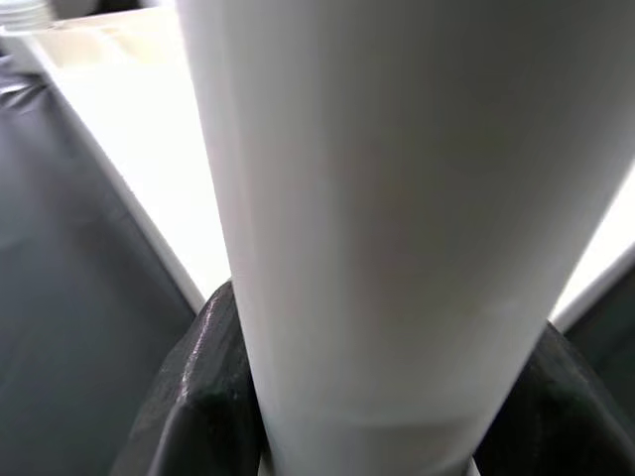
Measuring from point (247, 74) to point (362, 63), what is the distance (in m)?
0.01

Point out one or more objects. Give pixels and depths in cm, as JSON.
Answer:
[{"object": "white leg", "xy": [397, 219], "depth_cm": 4.9}]

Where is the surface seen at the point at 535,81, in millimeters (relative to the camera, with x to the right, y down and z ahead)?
(23, -16, 42)

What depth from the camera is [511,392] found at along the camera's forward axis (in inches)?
2.39

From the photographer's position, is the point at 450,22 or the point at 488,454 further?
the point at 488,454

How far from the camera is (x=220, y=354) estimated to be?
0.199ft

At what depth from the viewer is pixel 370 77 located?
0.04 m

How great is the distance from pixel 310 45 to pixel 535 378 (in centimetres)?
5.6

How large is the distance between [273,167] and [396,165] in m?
0.01

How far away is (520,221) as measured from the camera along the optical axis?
1.97 inches

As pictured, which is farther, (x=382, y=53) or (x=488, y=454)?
(x=488, y=454)

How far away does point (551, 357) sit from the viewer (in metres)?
0.06

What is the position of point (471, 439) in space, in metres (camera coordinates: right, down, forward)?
(0.024, 0.032, 0.061)

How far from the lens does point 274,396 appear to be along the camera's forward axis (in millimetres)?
60

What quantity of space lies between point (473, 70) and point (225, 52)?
2.8cm

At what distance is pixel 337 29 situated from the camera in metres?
0.04

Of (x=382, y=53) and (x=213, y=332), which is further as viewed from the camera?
(x=213, y=332)

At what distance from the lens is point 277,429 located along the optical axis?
0.06 metres
